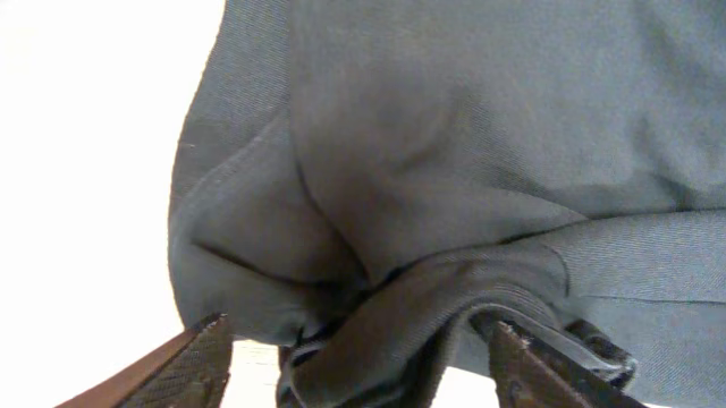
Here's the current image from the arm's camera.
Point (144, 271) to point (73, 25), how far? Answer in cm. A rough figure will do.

14 centimeters.

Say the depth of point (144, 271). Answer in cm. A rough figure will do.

20 centimeters.

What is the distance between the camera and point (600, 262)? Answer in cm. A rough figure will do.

15 centimeters.

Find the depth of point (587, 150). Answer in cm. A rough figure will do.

17 centimeters.

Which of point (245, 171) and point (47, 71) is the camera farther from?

Point (47, 71).

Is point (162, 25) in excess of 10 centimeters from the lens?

Yes.

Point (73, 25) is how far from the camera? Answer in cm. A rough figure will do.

19 centimeters.

